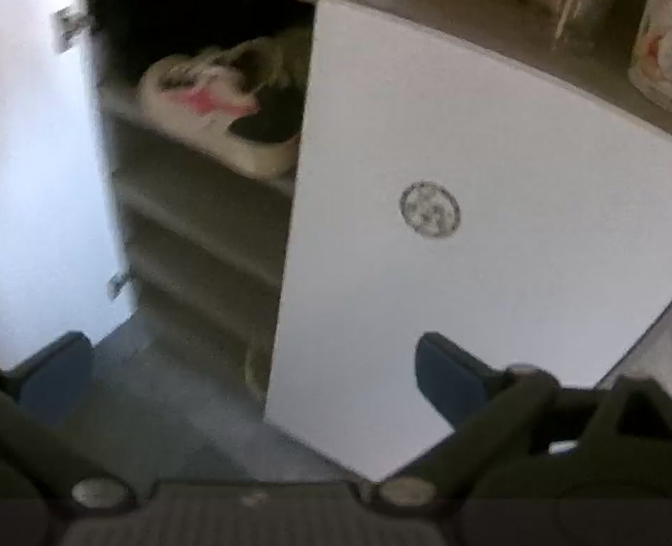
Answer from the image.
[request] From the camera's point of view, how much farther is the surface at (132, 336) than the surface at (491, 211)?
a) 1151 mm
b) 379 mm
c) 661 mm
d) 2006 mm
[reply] c
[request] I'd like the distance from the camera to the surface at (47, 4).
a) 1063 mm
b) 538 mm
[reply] b
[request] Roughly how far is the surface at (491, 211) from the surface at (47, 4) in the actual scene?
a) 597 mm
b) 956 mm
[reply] a
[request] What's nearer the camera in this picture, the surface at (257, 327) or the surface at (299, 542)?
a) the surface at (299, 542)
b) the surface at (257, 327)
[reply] a
